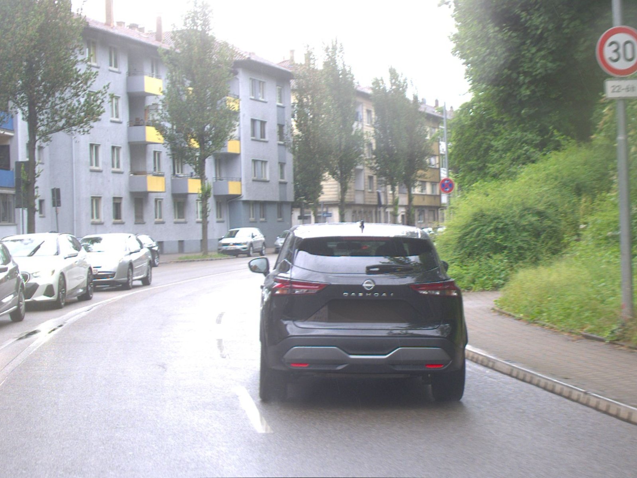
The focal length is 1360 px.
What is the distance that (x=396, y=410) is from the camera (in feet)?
37.7

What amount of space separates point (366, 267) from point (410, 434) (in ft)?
4.64

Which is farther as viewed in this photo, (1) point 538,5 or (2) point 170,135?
(2) point 170,135

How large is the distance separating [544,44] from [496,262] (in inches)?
582

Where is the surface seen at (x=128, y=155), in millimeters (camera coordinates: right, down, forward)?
(-10261, -4443, 73480)

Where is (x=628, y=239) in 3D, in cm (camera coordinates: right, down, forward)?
(563, 1, 2485)

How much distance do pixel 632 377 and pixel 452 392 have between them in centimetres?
250

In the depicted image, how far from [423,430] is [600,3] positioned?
3235cm

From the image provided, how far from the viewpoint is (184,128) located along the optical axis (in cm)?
6997

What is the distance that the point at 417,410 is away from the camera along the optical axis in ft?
38.8

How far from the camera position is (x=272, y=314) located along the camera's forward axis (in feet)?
36.5

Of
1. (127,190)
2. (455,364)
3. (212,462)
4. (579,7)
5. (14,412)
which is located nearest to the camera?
(212,462)

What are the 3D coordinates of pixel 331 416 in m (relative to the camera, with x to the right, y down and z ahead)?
(0.11, 1.47, 11.39)

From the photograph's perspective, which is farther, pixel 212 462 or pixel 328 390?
pixel 328 390

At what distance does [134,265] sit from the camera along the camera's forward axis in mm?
34313

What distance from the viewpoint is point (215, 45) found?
69966mm

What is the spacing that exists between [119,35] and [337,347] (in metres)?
63.3

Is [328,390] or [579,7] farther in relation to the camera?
[579,7]

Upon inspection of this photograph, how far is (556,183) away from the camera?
34.6 m

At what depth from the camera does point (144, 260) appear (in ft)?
114

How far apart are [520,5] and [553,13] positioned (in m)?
1.10

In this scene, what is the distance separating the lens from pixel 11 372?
15132 mm

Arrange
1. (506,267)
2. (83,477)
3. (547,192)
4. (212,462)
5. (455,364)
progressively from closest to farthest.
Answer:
(83,477)
(212,462)
(455,364)
(506,267)
(547,192)
